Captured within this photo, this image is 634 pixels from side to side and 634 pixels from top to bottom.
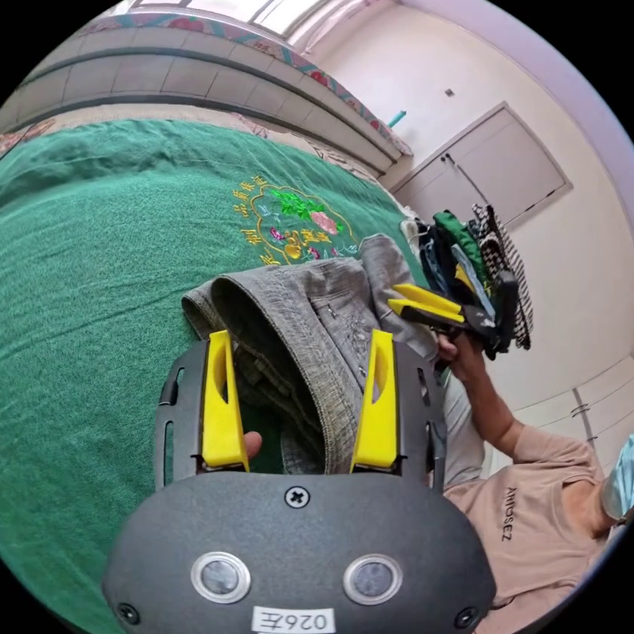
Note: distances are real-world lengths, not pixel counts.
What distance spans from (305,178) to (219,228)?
434 mm

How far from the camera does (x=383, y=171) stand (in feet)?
9.32

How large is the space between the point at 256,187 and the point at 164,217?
25.1 cm

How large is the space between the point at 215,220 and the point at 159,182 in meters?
0.14

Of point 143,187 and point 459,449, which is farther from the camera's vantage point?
point 459,449

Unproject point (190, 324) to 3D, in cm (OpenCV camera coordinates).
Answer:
(-14.2, 0.7, 21.5)

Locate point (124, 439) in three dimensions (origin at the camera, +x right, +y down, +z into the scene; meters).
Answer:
(-0.174, 0.108, 0.122)

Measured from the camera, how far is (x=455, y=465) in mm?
482

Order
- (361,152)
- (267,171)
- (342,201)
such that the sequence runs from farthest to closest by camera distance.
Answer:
(361,152), (342,201), (267,171)

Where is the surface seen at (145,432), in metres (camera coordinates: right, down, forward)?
(-0.158, 0.104, 0.138)

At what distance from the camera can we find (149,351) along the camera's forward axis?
0.17 metres

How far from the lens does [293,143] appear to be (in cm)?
77.0

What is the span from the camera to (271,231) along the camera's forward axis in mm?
394

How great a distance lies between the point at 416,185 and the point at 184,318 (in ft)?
11.64

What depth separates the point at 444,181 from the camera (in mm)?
2419

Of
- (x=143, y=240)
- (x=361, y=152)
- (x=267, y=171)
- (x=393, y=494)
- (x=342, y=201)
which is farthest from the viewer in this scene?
(x=361, y=152)

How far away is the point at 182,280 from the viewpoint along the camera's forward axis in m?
0.23

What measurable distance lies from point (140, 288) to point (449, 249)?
3.461 ft

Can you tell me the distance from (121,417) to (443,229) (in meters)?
1.13

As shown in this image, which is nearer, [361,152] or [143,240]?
[143,240]

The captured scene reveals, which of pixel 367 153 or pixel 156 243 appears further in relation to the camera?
pixel 367 153

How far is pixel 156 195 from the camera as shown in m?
0.26

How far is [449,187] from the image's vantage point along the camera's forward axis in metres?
2.41
